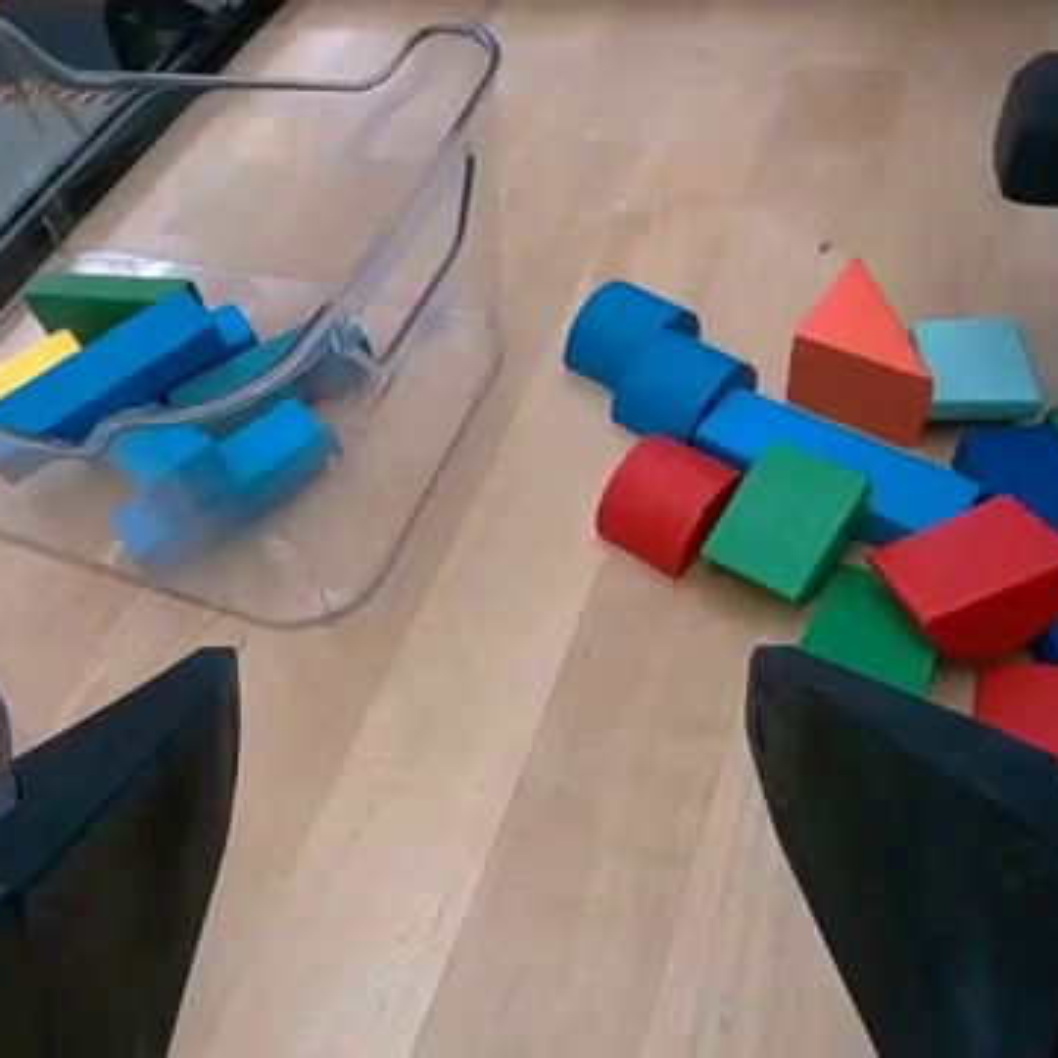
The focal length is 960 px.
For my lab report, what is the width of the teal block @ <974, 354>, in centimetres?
2.7 centimetres.
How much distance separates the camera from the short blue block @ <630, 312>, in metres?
0.311 metres.
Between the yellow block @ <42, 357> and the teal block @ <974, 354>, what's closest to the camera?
The teal block.
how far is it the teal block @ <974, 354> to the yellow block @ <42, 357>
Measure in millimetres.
317 millimetres.
